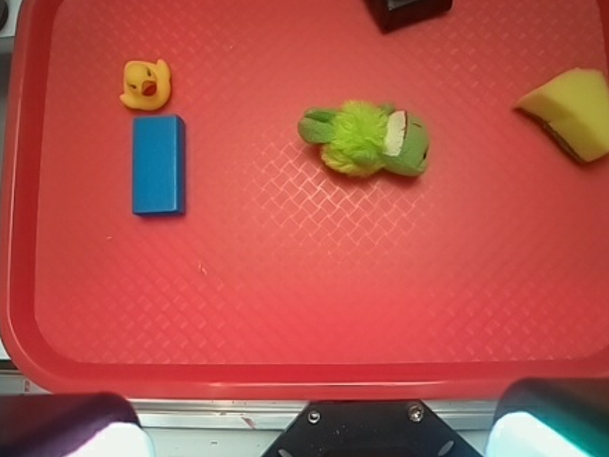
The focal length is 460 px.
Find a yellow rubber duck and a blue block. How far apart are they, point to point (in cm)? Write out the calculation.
Yellow rubber duck: at (144, 83), depth ≈ 28.1 cm
Blue block: at (158, 164), depth ≈ 28.5 cm
Offset across the image ≈ 5.0 cm
Depth offset = 28.5 − 28.1 = 0.4 cm
Total distance = √(offset across the image² + depth offset²) = √(5.0² + 0.4²) = 5.0 cm
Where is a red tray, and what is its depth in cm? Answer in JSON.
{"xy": [327, 320], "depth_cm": 28.4}
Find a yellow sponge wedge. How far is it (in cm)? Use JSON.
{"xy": [576, 112], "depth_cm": 25.5}
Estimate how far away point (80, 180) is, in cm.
30.0
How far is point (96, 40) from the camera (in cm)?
30.9
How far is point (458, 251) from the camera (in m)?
0.28
